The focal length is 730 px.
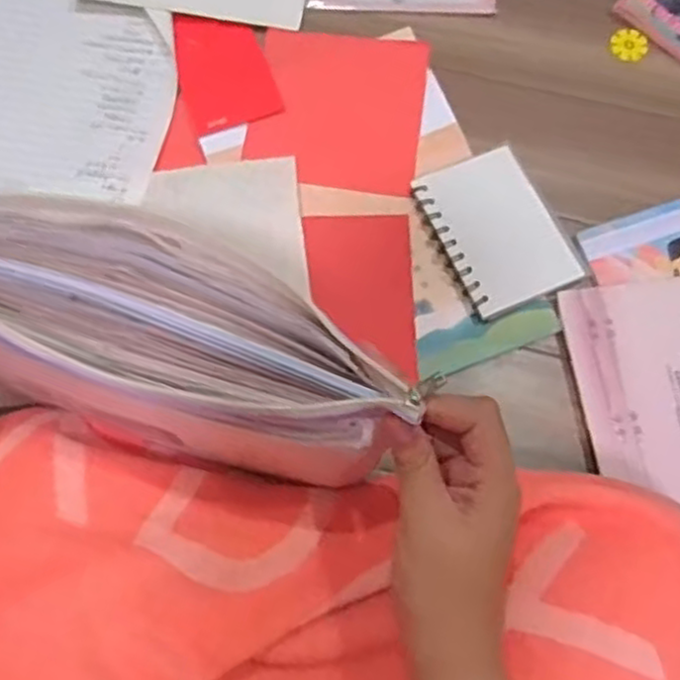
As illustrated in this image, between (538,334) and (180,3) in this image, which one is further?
(180,3)

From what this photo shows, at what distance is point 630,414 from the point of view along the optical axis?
0.555 m

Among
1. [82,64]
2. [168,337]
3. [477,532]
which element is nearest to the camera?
[477,532]

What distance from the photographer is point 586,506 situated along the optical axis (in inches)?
17.22

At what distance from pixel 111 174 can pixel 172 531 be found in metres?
0.308

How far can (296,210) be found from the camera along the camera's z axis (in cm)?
57.1

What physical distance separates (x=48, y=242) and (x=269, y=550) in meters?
0.218

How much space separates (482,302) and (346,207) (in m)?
0.132

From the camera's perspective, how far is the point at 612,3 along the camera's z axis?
0.644 meters

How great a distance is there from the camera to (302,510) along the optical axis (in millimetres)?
451

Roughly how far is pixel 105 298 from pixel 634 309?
1.315ft

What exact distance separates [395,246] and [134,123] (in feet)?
0.824

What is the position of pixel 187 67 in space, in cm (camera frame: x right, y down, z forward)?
(-13.5, -24.1, 61.9)

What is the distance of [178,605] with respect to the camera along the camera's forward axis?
0.422 m

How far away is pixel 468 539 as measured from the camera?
0.337 metres

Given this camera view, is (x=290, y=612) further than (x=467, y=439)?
Yes

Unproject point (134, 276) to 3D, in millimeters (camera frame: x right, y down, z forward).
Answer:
(-109, -34, 378)

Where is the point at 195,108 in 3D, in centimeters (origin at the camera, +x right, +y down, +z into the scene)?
(-12.5, -20.0, 60.9)

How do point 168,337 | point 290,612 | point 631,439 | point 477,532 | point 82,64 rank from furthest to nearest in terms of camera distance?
point 82,64 > point 631,439 > point 290,612 > point 168,337 > point 477,532

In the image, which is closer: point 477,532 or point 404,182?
point 477,532

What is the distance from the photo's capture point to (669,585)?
0.410 metres

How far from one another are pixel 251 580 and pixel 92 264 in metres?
0.204

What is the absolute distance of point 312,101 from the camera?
612 mm
